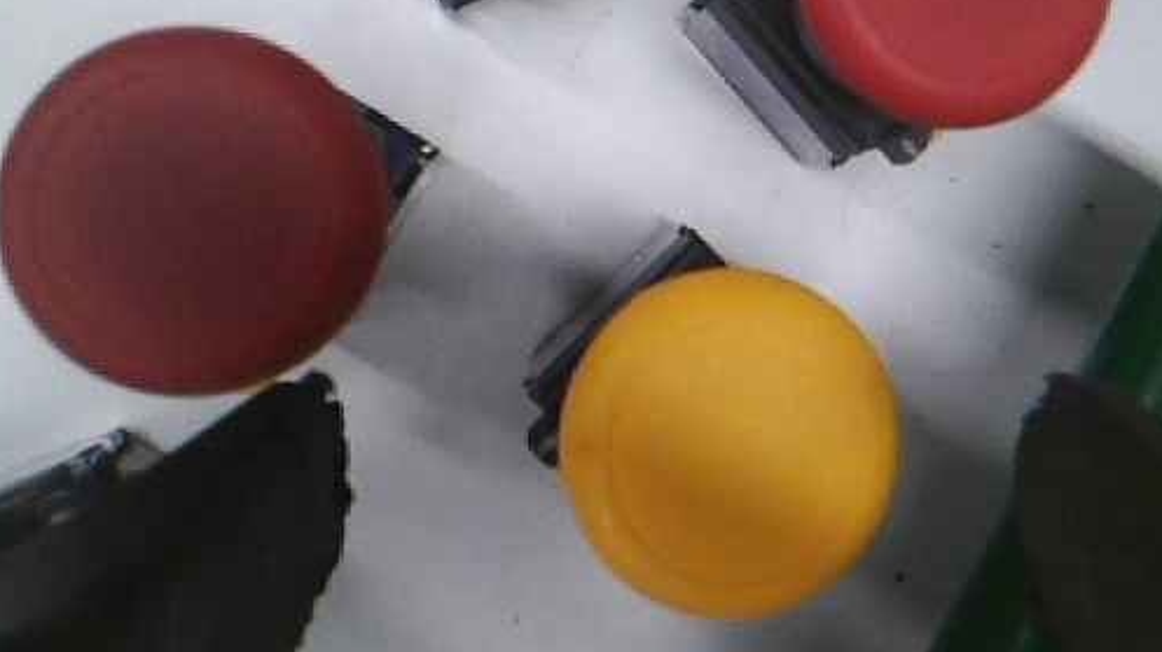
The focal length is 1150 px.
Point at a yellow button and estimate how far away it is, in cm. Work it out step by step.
Pixel: (730, 421)
Edges: (608, 563), (849, 322)
Apparent size = sqrt((849 - 608)^2 + (563 - 322)^2) = 341 px
True size: about 3.8 cm
Distance from the camera = focal length * true size / apparent size = 1150 * 3.8 / 341 = 12.8 cm
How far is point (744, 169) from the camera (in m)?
0.205
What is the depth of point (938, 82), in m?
0.132
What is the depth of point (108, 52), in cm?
12.0
